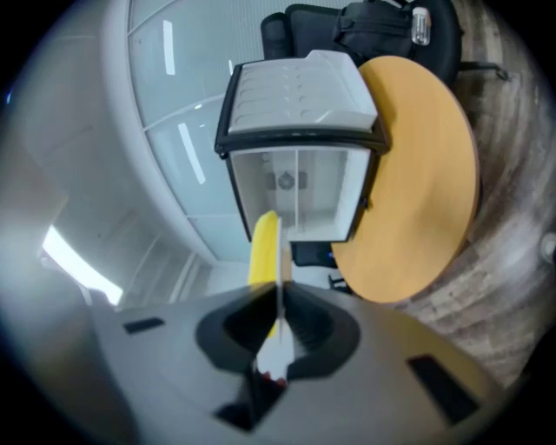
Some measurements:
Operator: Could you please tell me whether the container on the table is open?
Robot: Yes, the container is open.
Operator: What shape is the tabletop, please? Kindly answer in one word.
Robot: Round
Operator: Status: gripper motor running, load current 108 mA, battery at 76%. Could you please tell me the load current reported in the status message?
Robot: 108 mA
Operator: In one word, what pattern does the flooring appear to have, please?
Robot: Woodgrain
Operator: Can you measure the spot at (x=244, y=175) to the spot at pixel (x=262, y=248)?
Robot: Approx. 365 millimeters
